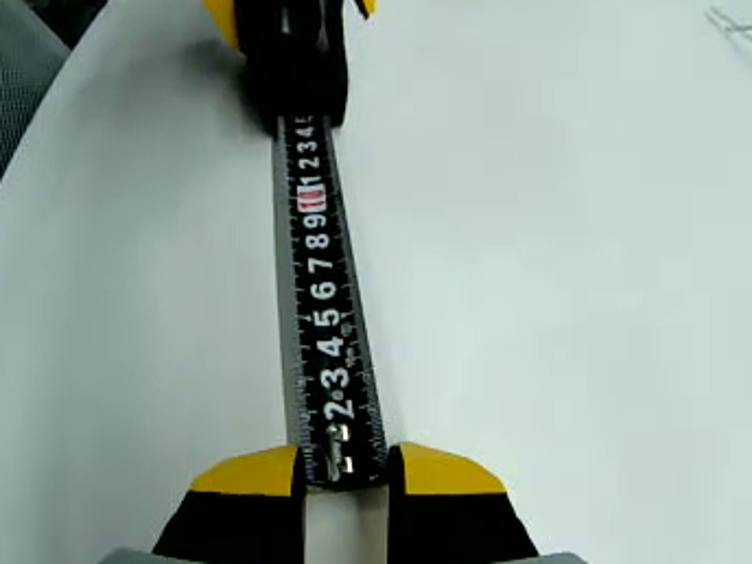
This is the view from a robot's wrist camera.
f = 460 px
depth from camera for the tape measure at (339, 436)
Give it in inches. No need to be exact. The camera is 5 inches from the tape measure at (339, 436).
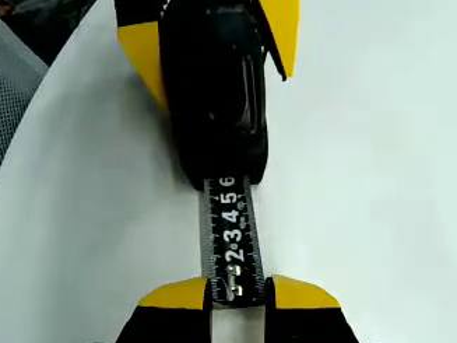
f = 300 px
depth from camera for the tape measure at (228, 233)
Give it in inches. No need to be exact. The camera is 5 inches from the tape measure at (228, 233).
